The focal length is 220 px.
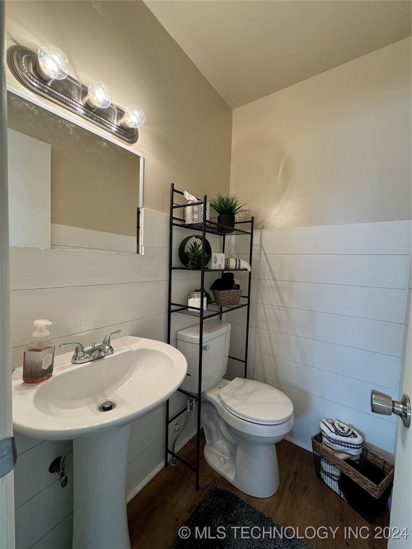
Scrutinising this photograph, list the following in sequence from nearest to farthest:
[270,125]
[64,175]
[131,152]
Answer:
[64,175] < [131,152] < [270,125]

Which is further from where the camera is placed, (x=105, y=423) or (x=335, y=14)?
(x=335, y=14)

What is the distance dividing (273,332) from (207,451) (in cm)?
91

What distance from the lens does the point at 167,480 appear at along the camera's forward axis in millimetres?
1293

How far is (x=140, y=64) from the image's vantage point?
1139mm

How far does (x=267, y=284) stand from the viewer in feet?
5.58

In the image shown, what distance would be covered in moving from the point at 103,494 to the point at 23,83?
1481mm

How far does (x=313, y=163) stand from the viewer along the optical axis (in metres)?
1.52

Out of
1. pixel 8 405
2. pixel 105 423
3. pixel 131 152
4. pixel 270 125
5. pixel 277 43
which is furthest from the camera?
pixel 270 125

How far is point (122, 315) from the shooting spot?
1.09m

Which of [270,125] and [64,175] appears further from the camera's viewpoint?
[270,125]

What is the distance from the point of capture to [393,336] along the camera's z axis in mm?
1251

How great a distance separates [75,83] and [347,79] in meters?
1.59

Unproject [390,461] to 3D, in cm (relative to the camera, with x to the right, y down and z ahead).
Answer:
(104, 106, 125)

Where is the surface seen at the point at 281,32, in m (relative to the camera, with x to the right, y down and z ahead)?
(0.43, -1.38, 1.26)

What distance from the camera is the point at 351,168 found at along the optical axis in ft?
4.58

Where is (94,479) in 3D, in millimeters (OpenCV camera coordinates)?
(-395, 731, 787)

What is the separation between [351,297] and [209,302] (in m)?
0.89

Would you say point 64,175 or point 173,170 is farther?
point 173,170

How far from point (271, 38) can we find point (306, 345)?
191cm

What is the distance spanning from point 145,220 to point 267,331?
1.20 meters

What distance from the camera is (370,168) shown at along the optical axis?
134cm

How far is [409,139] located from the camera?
4.05ft
